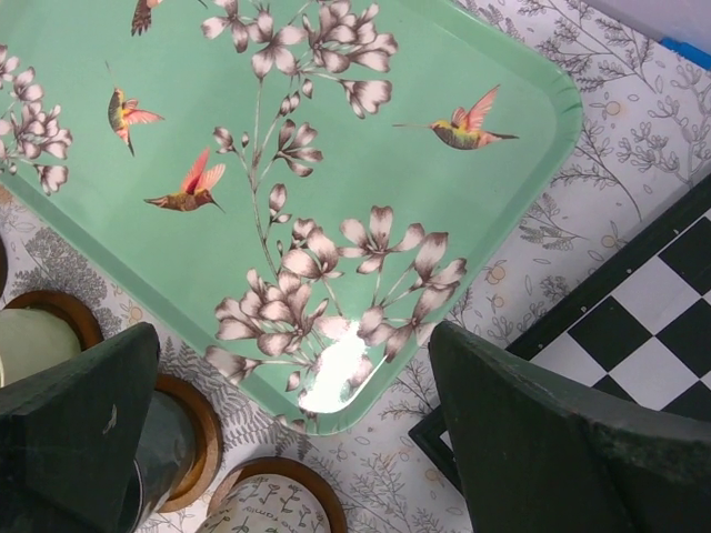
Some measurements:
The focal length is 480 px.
### How far should the end effector advance along its axis to be level with the orange-brown coaster at (x=176, y=388), in cm? No need to be exact. Just the number.
9

### how much left or right till im lined up with the orange-brown coaster at (x=176, y=388)
I need it in cm. No need to be exact.
left by 9

### How much further along its pointing direction must the tool tip go to reach the level of the green floral tray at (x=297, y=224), in cm? No need to be exact. Just the number.
18

### Along the viewing direction, how far away is the checkerboard at (x=660, y=347), in cm? No need to be exact. Just the number.
29

### The checkerboard at (x=660, y=347) sideways from the fingers: how far, in cm? No need to be exact.
right by 23

